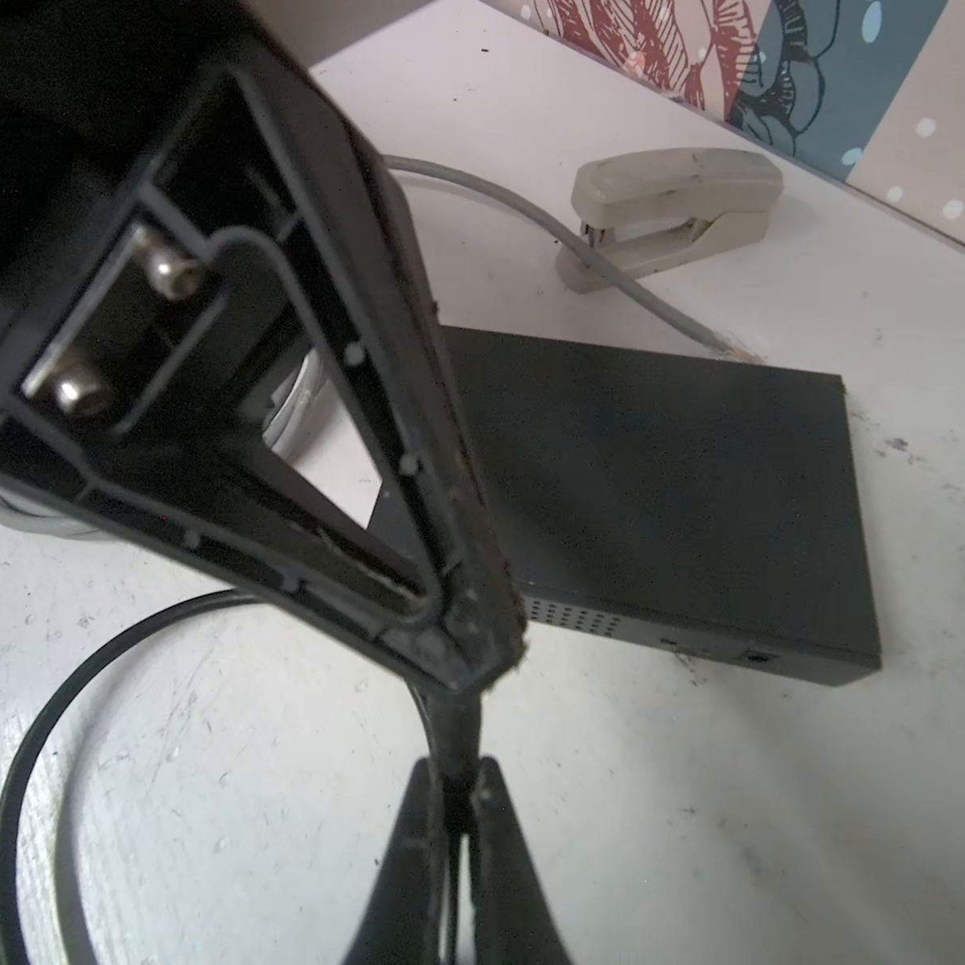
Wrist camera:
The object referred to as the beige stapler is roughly 3.9 inches long.
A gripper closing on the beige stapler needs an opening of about 2.0 inches.
